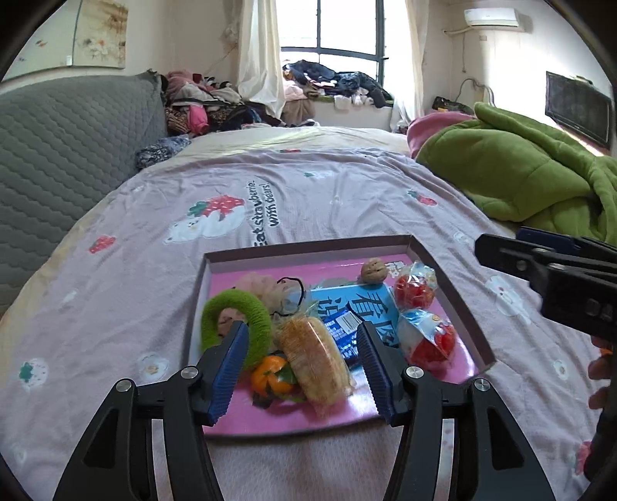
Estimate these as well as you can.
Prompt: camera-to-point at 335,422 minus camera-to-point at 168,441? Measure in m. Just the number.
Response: 0.13

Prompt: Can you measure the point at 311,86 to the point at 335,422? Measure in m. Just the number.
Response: 2.87

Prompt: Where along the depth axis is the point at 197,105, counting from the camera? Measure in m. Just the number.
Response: 1.29

